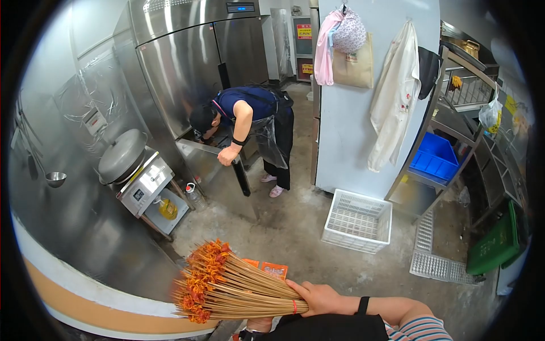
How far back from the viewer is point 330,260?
1.240m

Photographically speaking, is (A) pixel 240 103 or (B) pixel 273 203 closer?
(A) pixel 240 103

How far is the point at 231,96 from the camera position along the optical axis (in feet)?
3.142

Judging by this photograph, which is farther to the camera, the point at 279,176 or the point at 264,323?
the point at 279,176

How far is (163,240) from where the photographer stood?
1378 millimetres

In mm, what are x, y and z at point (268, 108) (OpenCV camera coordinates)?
(-40, -398, 1105)

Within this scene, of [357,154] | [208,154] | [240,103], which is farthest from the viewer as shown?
[208,154]

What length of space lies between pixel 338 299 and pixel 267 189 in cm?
148.9

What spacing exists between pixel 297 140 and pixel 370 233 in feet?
15.327

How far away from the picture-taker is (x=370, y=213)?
1396mm

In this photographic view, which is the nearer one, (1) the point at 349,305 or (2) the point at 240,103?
(1) the point at 349,305

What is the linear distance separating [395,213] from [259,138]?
4.802 feet

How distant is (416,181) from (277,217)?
1.373 m

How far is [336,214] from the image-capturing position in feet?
4.939

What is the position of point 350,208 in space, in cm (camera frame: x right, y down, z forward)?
(69.5, 36.1, 145.6)

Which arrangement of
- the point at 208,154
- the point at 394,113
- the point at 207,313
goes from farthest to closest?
the point at 208,154 → the point at 394,113 → the point at 207,313

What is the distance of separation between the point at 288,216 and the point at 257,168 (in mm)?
561

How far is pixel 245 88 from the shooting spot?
102.9 cm

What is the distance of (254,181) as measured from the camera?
5.746 ft

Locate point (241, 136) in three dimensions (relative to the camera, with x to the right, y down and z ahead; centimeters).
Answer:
(-16.3, -16.2, 83.6)

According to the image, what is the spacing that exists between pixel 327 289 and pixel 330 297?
29mm

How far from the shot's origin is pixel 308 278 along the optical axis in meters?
1.156

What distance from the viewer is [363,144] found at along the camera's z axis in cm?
105.8
